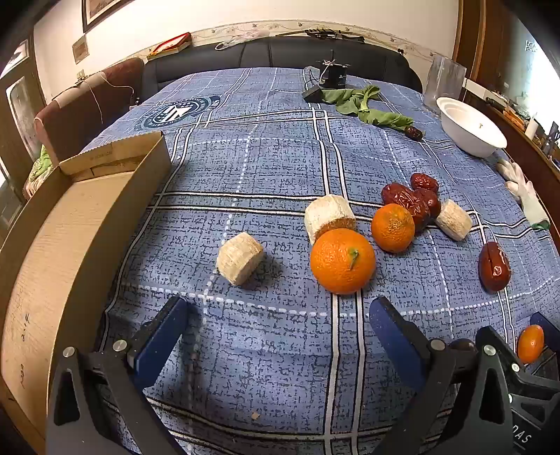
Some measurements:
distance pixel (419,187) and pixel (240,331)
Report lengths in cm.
18

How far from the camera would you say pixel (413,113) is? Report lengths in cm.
30

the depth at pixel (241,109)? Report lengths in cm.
27

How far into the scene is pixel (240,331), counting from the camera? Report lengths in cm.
10

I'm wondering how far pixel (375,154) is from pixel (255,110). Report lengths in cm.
17

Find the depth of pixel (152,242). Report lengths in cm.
14

